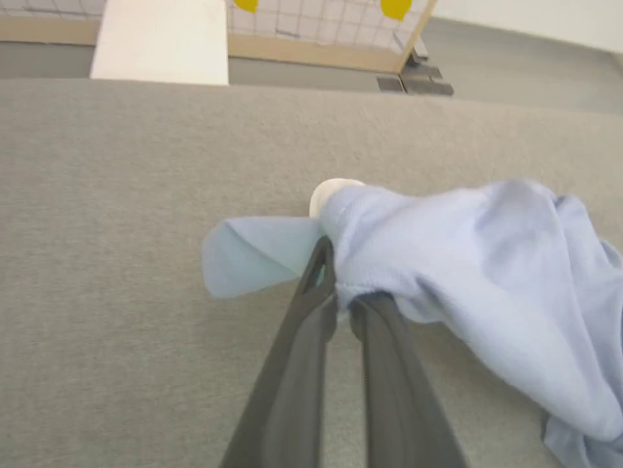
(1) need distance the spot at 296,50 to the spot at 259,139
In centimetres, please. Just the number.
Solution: 57.6
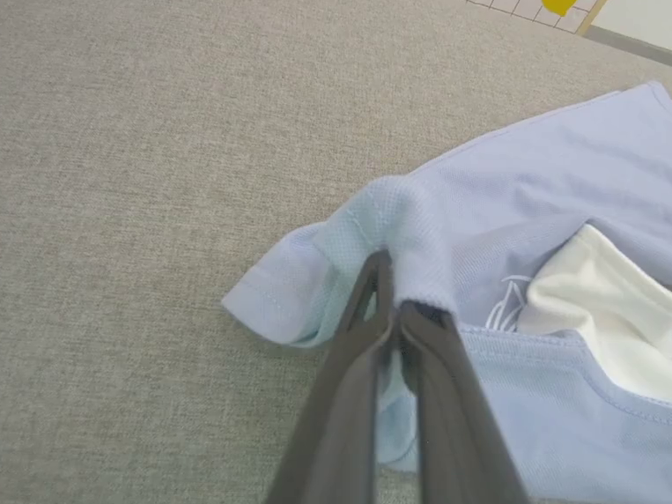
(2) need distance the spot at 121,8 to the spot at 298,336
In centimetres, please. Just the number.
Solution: 21.4
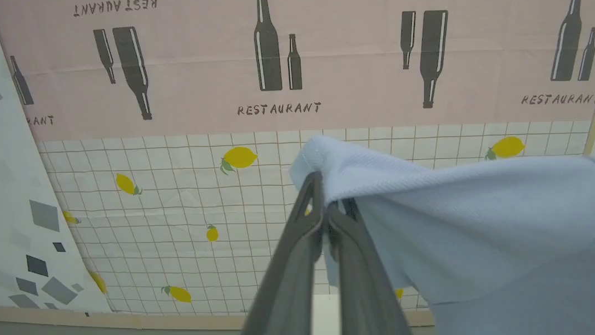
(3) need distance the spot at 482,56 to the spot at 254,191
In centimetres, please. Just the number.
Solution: 51.0
